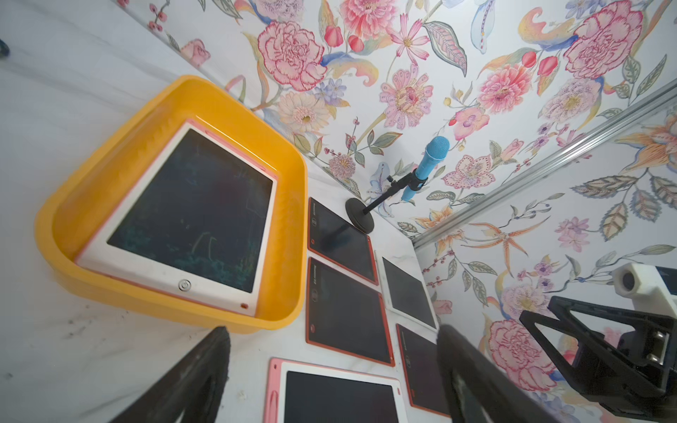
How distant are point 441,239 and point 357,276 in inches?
21.40

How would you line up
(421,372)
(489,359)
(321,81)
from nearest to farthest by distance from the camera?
(421,372), (321,81), (489,359)

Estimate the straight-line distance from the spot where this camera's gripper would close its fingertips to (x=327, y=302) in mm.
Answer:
347

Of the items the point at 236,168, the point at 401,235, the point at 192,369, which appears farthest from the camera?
the point at 401,235

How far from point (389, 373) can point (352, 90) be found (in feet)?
1.950

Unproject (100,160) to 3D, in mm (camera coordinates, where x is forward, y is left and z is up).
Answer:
(215, 214, 39)

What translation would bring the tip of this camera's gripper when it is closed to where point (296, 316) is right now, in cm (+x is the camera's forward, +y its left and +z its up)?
(18.1, 4.6, -6.9)

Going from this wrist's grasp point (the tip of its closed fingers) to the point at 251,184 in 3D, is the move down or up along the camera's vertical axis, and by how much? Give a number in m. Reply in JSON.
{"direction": "up", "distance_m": 0.088}

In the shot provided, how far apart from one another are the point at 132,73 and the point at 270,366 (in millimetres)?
471

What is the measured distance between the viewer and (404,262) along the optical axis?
2.500 ft

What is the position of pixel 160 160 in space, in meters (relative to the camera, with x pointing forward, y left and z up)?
(0.327, 0.241, 0.059)

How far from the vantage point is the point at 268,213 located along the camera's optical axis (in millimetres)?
428

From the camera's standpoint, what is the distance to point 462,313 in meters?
0.747

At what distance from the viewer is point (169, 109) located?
1.141 ft

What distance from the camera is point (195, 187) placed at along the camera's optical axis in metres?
0.346

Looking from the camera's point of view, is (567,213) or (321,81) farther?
(567,213)

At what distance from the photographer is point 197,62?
1.817 ft

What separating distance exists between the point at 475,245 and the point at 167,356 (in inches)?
34.52

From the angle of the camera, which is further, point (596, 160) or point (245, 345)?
point (596, 160)

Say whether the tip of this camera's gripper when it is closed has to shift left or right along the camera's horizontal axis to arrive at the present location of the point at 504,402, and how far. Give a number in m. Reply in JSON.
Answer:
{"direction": "right", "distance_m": 0.043}

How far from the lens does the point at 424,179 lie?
24.18 inches

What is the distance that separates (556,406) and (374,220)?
571 millimetres

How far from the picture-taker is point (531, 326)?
276 mm

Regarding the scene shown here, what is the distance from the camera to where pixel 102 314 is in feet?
0.706

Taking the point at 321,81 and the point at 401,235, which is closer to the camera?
the point at 321,81

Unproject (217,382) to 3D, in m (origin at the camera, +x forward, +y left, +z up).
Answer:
(0.085, 0.043, -0.060)

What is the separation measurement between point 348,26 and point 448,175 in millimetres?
515
